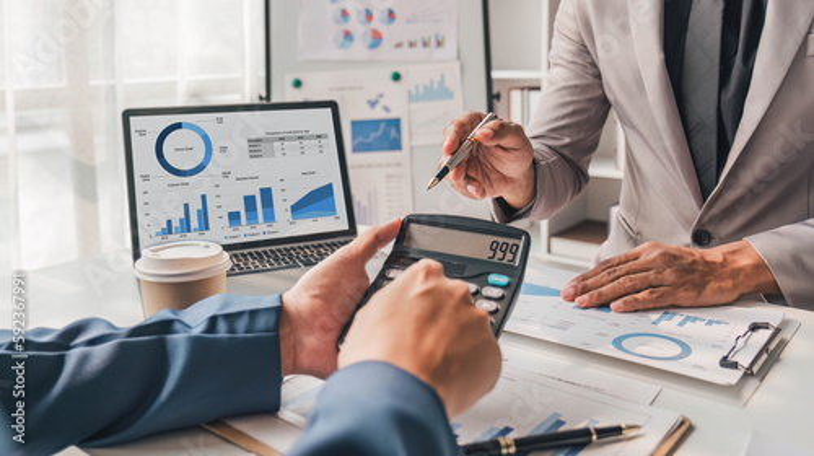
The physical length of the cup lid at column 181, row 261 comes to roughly ninety-five millimetres.
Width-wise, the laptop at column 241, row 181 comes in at two hundred eighty-four millimetres.
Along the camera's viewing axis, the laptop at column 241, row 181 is one thousand three hundred forty-two millimetres out.
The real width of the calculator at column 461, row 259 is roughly one hundred thirty-two millimetres.
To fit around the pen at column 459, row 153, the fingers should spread twelve millimetres.
